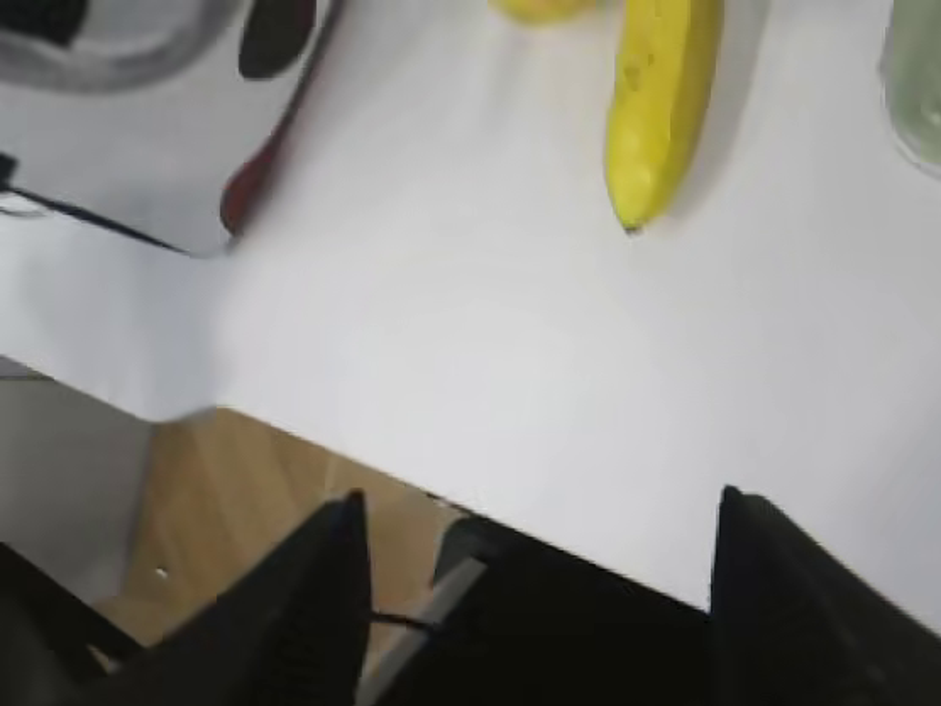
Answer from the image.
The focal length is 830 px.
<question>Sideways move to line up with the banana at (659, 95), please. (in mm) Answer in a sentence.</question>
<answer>For the fingers to line up with the banana at (659, 95), the hand should shift 48 mm to the right.</answer>
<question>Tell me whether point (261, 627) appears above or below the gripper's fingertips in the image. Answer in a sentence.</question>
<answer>Point (261, 627) appears below the gripper's fingertips in the image.</answer>
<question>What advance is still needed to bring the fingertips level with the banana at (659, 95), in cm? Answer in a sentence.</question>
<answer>The along-axis distance from the fingertips to the banana at (659, 95) works out to 21.5 cm.</answer>
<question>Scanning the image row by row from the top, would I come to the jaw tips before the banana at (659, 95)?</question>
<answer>No.</answer>
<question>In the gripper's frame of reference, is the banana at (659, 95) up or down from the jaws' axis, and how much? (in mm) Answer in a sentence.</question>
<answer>The up/down offset of the banana at (659, 95) from the tool axis, in the gripper's frame, is 41 mm up.</answer>
